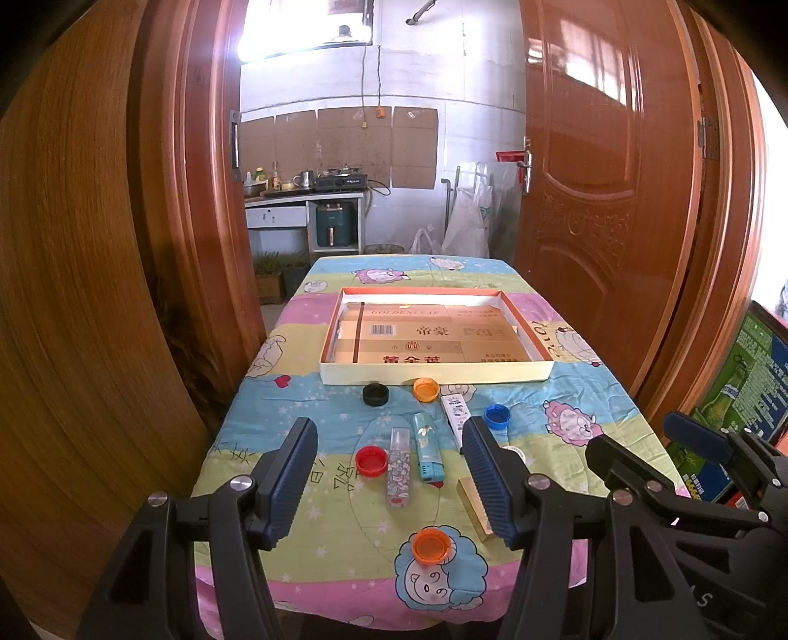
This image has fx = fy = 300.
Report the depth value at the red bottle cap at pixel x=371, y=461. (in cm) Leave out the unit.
27.1
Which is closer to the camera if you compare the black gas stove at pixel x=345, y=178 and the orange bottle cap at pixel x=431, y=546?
orange bottle cap
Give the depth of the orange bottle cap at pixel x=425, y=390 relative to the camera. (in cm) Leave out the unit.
35.8
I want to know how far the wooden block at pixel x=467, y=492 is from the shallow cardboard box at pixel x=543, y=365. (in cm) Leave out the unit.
20.7
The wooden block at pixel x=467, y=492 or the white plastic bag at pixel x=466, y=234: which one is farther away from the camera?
white plastic bag
